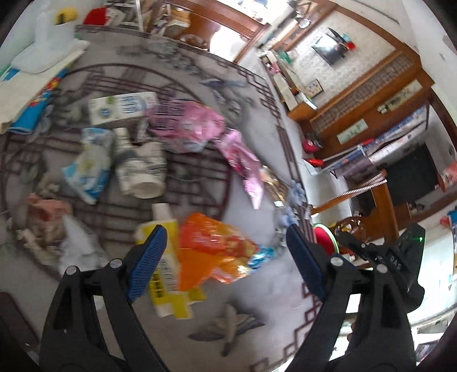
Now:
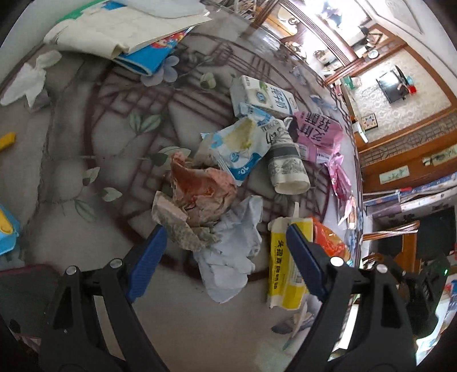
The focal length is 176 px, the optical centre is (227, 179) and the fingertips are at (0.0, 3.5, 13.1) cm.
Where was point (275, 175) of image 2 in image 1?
[120, 184]
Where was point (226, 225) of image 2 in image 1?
[65, 241]
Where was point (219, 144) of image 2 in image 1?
[74, 172]
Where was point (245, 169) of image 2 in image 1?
[99, 187]
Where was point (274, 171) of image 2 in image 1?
[118, 181]
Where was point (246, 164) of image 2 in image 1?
[97, 183]
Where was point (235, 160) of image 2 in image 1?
[85, 182]
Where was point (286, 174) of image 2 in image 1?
[127, 181]
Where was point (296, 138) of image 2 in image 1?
[154, 136]
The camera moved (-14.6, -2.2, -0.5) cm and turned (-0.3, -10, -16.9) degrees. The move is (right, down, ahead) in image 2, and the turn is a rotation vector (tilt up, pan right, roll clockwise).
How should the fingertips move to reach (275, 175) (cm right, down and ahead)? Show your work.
Match in image 1: (120, 184)
Lens distortion: too large to triangulate
Estimated depth ≈ 20.5 cm
Right of the camera ≈ 5.8 cm
Down from the camera ≈ -0.5 cm
Offset = (right, down, depth) - fingertips = (5.8, -0.5, 20.5) - (0.0, 3.5, 13.1) = (5.8, -4.0, 7.4) cm
Between the fingers? no
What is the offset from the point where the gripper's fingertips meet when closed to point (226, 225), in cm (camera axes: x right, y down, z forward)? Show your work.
Match in image 1: (65, 241)
Lens distortion: too large to triangulate
Estimated depth ≈ 13.7 cm
Right of the camera = (x - centre x) · depth / focal length = (226 - 227) · 13.7 / 176 = -0.1 cm
Down from the camera = (y - centre y) · depth / focal length = (225 - 179) · 13.7 / 176 = 3.6 cm
Offset = (right, down, depth) - fingertips = (-0.1, 3.6, 13.7) - (0.0, 3.5, 13.1) = (-0.1, 0.1, 0.6) cm
Between the fingers? maybe
